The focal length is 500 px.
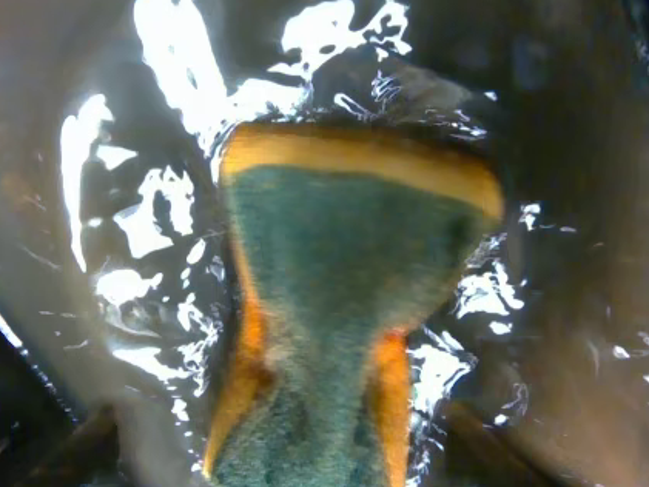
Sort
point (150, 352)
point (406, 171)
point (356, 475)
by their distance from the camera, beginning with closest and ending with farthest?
1. point (406, 171)
2. point (356, 475)
3. point (150, 352)

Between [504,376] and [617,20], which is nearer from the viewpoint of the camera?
[617,20]

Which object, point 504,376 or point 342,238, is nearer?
point 342,238

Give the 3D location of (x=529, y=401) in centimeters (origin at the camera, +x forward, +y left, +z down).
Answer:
(13.0, -5.1, 4.0)

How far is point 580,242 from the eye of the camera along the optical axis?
4.48 inches

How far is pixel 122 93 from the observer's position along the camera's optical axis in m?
0.114

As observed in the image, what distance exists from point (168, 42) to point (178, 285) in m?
0.061

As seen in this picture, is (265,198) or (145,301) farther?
(145,301)

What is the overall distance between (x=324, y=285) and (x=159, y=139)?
54 mm

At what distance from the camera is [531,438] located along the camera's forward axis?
134 millimetres

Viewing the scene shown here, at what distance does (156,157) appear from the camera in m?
0.119

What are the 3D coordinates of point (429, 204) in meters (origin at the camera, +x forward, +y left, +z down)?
(0.096, -0.019, -0.007)

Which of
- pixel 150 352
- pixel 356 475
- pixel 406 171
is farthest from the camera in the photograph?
pixel 150 352

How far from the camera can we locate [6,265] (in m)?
0.135

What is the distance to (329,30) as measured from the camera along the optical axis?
103 mm

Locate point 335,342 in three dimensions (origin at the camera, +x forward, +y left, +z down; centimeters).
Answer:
(10.6, -0.2, 2.1)

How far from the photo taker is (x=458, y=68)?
0.340 ft

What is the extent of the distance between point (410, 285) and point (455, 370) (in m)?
0.039

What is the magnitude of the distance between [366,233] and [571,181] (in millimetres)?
46

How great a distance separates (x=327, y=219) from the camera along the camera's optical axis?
0.322 feet

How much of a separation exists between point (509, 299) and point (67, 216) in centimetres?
11.3

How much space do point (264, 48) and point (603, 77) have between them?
0.068 meters

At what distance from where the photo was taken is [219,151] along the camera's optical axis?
0.379 ft
